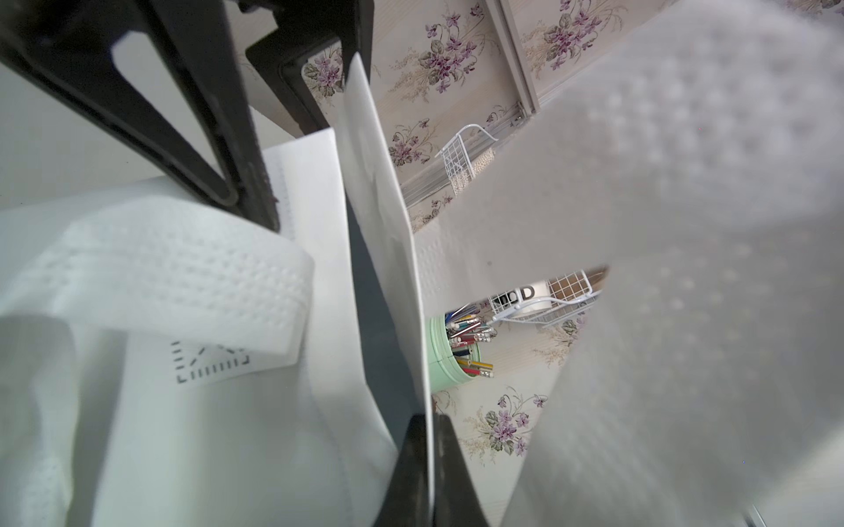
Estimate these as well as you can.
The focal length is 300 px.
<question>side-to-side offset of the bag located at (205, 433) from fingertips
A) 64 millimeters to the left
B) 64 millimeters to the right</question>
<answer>A) 64 millimeters to the left</answer>
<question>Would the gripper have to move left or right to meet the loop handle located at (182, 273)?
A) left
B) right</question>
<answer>A) left</answer>
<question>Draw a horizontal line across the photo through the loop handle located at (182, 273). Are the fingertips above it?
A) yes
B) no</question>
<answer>B) no</answer>
